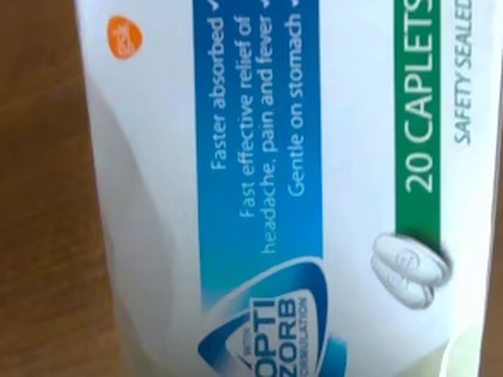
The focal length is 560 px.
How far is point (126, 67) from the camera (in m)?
0.067
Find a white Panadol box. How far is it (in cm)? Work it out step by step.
Position in the image: (295, 90)
Opposite edges: (110, 271), (487, 260)
Size in pixels = √((487 - 110)² + (271 - 260)²) = 377 px
Real size ≈ 4.8 cm
Depth = focal length × real size / size in pixels = 560 × 4.8 / 377 = 7.1 cm
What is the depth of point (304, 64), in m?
0.067
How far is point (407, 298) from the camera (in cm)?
7.1
